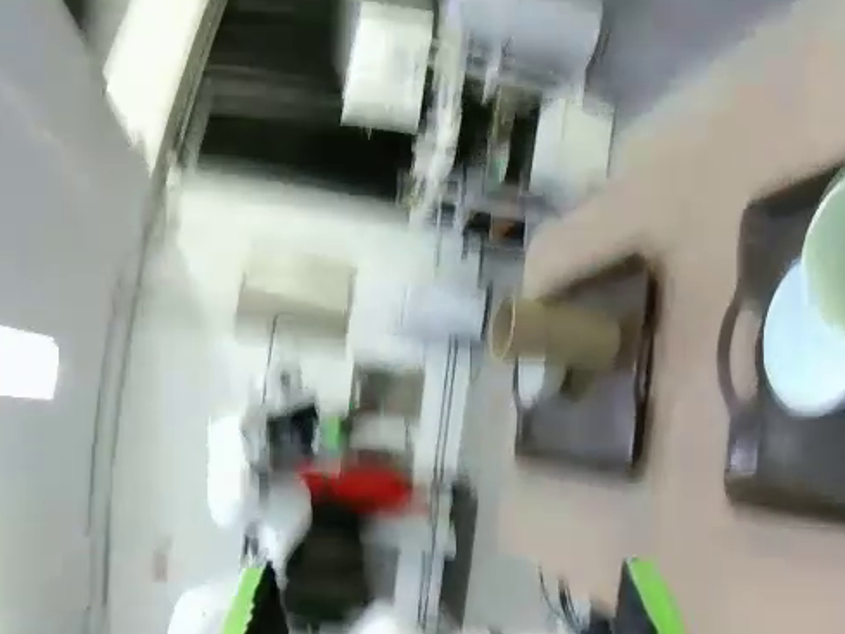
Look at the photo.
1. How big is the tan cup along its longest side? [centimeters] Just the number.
17.1
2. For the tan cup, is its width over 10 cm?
No.
